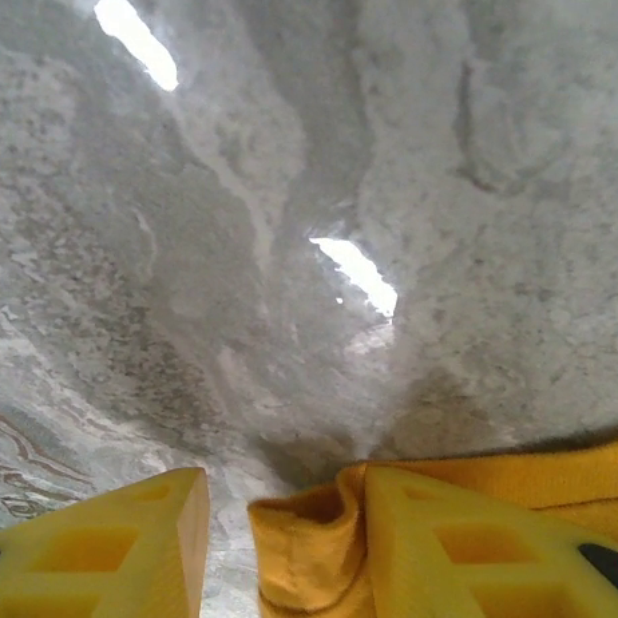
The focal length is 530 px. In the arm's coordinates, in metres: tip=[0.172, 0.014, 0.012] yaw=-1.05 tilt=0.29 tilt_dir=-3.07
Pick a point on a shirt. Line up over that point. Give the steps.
Shirt: pixel (301, 538)
Spot straight below the gripper: (282, 495)
Error right in the picture ≈ 0.004 m
Error up in the picture ≈ -0.002 m
Picture right, in the arm's axes = (cos(yaw), sin(yaw)) = (cos(-1.05), sin(-1.05)) = (0.498, -0.867)
Picture up, in the arm's axes = (-sin(yaw), cos(yaw)) = (0.867, 0.498)
Move = error right × picture right + error up × picture up = 0.004 × (0.498, -0.867) + (-0.002) × (0.867, 0.498) = (0.000, -0.004) m
Goal = tip + move = (0.172, 0.014) + (0.000, -0.004) = (0.172, 0.010) m
Length of the move = √(0.000² + (-0.004)²) = 0.004 m
Lined up already (within 0.02 m)? 0.004 < 0.02, so yes
